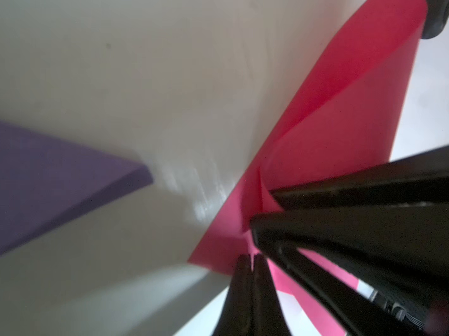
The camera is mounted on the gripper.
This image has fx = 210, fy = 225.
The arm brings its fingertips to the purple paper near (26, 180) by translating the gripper 0.05m to the left, 0.06m up and 0.02m back.
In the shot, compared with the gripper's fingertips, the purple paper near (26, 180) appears higher.
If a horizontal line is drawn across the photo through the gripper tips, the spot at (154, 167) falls above it.
